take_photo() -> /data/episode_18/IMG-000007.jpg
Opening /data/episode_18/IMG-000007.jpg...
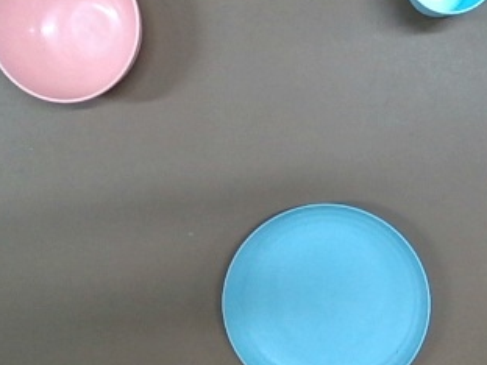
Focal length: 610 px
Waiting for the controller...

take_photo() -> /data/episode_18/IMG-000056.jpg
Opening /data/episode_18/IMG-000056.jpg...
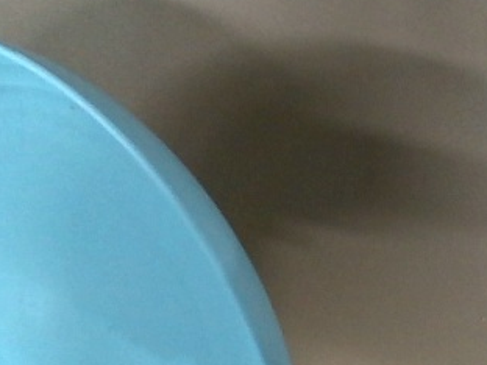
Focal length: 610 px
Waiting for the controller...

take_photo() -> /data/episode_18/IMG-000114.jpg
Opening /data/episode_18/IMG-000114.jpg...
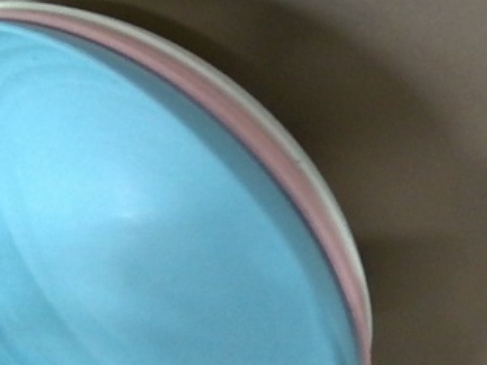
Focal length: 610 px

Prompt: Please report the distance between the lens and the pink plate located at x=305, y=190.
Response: I'd estimate 154mm.

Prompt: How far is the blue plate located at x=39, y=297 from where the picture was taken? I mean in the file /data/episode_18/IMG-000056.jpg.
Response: Roughly 211mm from the viewpoint.

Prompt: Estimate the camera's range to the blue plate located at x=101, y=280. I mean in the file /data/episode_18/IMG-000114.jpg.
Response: Looks like 245mm.

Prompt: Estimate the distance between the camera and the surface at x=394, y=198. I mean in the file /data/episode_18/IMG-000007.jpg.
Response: Close to 571mm.

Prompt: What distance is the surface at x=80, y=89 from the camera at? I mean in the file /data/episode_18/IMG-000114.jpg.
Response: Looks like 200mm.

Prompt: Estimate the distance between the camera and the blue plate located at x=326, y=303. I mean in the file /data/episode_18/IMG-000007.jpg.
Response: Close to 592mm.

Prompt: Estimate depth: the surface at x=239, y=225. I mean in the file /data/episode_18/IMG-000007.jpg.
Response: That's 601mm.

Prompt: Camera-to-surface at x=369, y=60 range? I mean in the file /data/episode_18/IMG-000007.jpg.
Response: The depth is 560mm.

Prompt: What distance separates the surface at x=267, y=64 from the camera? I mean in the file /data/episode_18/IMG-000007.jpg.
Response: About 578mm.

